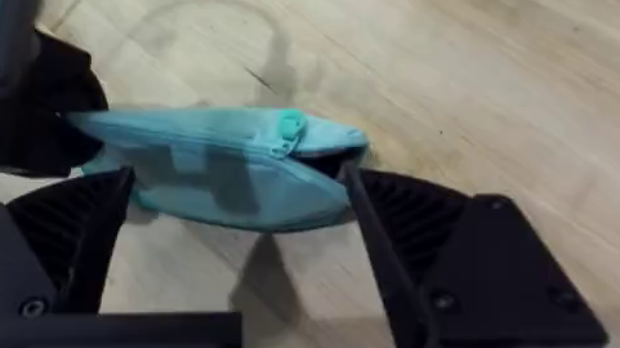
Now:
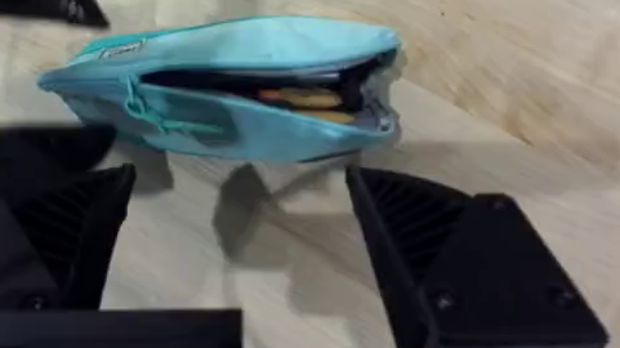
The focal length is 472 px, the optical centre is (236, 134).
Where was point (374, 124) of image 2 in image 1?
hidden
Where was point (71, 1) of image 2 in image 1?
moved
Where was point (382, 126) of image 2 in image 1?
hidden
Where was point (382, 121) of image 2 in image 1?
hidden
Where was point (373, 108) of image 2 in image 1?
hidden
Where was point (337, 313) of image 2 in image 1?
out of view
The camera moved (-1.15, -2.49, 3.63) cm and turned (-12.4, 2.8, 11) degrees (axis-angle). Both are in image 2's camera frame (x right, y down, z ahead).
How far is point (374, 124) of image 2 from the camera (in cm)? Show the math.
Match in image 1: hidden, so can't triangulate
Estimated depth ≈ 28.0 cm
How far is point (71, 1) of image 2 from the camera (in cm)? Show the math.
Match in image 1: it moved, so can't triangulate
Estimated depth ≈ 27.3 cm
